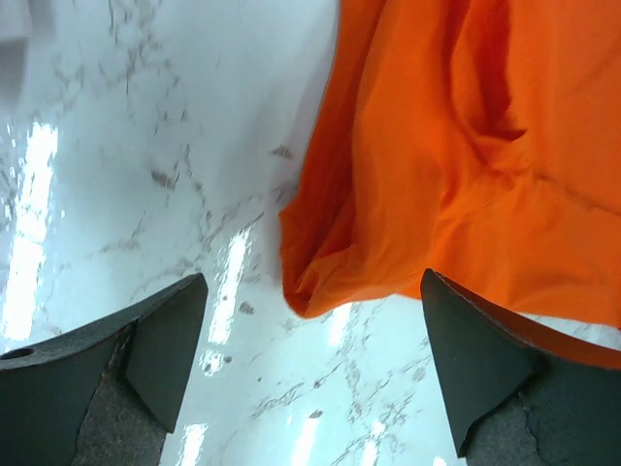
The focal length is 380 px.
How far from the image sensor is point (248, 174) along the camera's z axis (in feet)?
0.663

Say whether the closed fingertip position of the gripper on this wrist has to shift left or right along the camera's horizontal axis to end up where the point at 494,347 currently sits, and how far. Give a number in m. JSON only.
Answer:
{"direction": "right", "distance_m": 0.044}

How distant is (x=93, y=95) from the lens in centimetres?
16.3

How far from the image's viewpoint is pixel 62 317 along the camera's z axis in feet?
0.589

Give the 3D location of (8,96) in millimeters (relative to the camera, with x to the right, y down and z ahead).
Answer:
(-123, -55, 150)

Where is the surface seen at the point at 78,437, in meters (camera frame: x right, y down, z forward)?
(-0.044, 0.038, 0.070)

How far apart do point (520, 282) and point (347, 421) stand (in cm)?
18.9

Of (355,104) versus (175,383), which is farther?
(355,104)

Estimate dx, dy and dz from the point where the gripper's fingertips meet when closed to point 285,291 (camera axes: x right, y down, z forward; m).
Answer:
(-0.016, 0.014, 0.071)

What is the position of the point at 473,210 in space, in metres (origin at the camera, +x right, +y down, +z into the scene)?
(0.109, -0.017, 0.262)

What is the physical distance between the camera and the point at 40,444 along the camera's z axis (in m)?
0.063

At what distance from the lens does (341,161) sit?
0.707 ft

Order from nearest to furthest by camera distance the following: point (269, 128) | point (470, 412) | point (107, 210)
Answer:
point (470, 412) < point (107, 210) < point (269, 128)

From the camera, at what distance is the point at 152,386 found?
10.0cm

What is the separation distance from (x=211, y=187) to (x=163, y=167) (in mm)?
25

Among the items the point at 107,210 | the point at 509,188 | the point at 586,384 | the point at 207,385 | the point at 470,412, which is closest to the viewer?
the point at 586,384

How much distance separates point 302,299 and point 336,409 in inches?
4.35

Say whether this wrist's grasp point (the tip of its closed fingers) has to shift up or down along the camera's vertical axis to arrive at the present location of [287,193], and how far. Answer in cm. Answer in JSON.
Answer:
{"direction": "up", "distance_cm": 4.2}

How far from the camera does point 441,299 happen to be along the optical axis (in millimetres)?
126

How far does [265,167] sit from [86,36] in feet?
0.314

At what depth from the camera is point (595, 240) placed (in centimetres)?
36.6

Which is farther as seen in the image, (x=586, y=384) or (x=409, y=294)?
(x=409, y=294)

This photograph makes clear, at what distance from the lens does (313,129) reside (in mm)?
211

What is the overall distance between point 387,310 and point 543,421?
0.204 meters

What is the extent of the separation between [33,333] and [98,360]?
0.135 meters

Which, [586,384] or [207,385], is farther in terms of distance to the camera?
[207,385]

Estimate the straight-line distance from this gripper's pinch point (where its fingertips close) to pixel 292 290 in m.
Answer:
0.071
